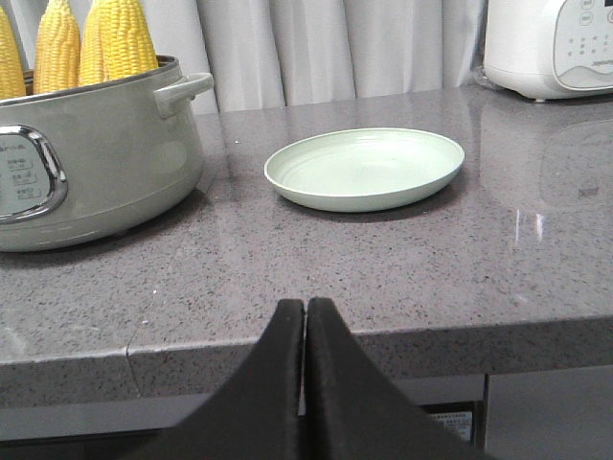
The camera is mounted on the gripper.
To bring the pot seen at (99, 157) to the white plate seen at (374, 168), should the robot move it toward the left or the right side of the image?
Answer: right
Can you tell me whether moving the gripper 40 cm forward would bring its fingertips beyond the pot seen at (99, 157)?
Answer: yes
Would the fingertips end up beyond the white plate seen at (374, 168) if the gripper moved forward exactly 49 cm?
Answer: yes
